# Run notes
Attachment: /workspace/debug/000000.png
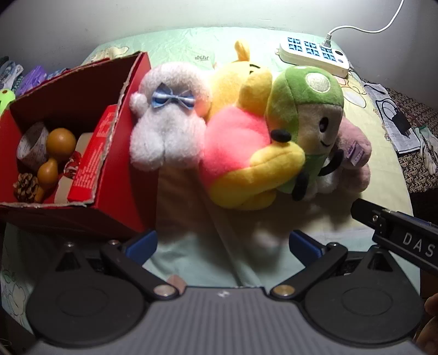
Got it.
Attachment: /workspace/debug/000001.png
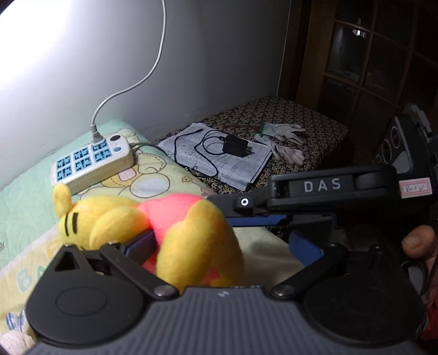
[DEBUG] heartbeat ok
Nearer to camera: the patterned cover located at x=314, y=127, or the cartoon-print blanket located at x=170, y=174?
The cartoon-print blanket
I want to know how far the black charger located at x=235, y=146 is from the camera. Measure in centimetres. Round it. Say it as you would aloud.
Fifty-five centimetres
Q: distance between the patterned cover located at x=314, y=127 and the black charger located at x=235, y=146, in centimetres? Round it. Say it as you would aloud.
Forty-three centimetres
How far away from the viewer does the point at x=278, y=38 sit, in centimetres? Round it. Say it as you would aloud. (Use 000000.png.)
Forty-three centimetres
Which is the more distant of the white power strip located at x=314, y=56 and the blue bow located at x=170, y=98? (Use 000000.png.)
The white power strip
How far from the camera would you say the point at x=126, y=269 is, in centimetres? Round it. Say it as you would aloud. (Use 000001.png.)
Seven centimetres
